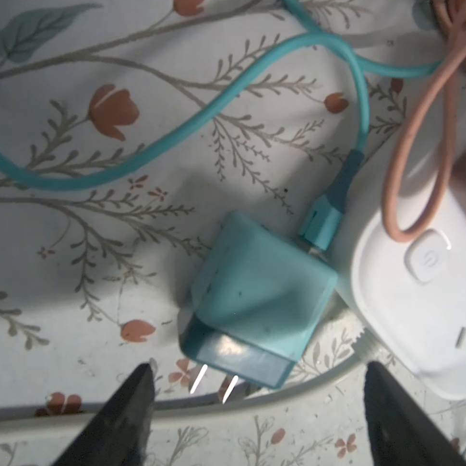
**If the robot grabbed the teal cube-shaped plug @ 256,289 when it meant to grab the white rounded plastic socket block @ 441,304, did it err to the right or left?**
left

**After a quarter turn counterclockwise, is the teal cube-shaped plug @ 256,289 below or above the white rounded plastic socket block @ 441,304?**
below

